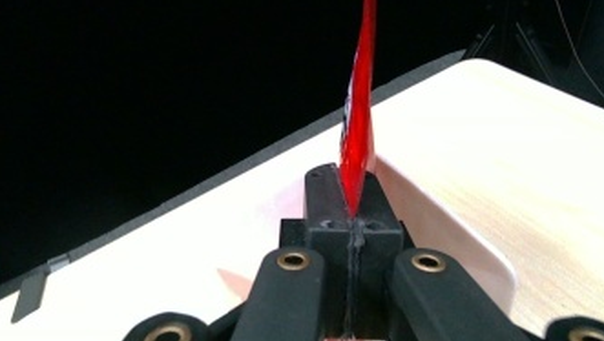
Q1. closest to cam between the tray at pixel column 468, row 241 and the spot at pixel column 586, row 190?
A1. The closer one is the tray at pixel column 468, row 241.

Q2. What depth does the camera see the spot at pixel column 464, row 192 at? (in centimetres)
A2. Around 32.1 cm.

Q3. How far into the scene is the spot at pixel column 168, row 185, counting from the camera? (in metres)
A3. Approximately 1.025 m.

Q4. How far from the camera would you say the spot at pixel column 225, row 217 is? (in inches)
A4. The camera is 9.2 in from the spot at pixel column 225, row 217.

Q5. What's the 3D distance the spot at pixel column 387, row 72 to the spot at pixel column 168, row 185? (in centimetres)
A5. I'd say 71.4 cm.

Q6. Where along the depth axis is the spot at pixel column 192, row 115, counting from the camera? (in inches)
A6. 37.0 in.

